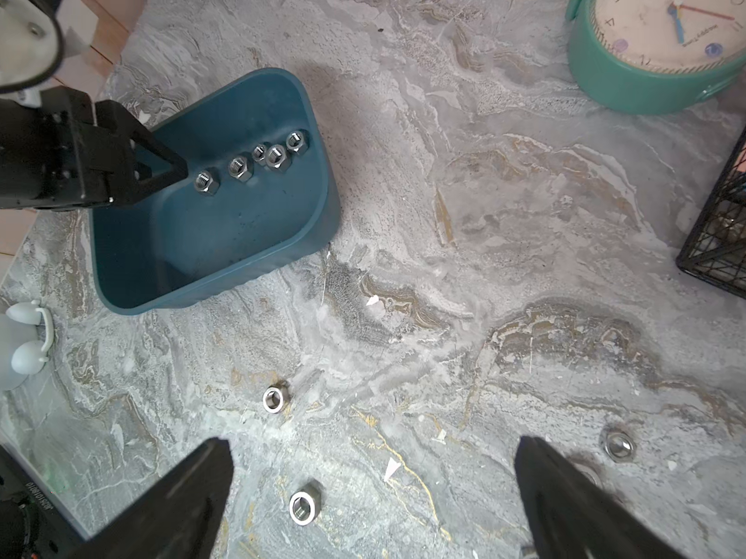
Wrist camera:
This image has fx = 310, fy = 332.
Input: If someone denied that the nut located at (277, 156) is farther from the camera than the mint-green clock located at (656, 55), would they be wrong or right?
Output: wrong
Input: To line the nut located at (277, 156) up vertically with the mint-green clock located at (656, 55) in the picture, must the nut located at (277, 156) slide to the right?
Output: yes
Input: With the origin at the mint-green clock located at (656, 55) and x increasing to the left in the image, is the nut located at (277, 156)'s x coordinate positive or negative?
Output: positive
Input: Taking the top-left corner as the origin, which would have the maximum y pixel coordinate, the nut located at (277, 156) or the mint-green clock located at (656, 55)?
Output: the nut
